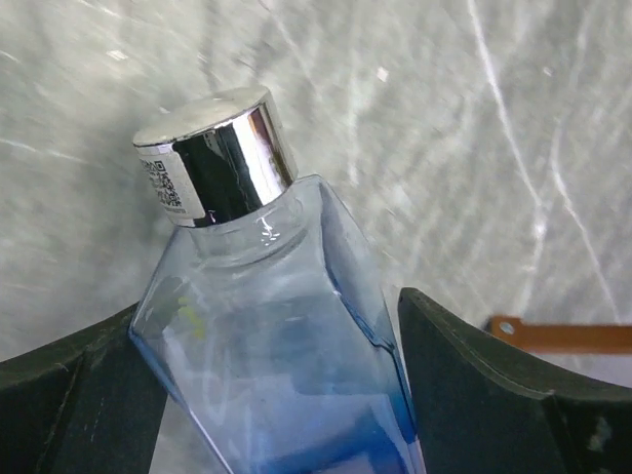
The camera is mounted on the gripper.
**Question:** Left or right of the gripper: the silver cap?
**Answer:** Left

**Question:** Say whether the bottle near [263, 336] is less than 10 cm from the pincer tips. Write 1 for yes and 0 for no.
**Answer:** 1

